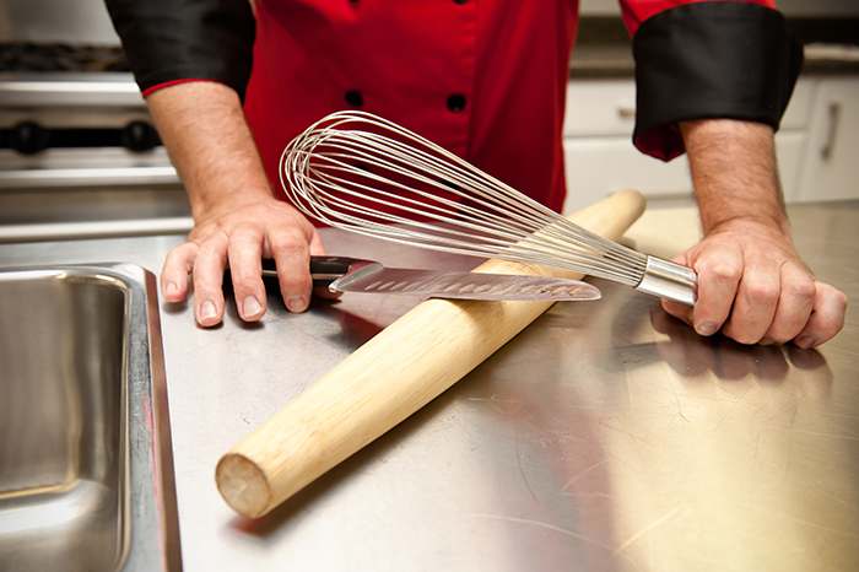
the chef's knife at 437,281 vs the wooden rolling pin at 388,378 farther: The chef's knife.
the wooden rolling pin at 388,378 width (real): 5.2 cm.
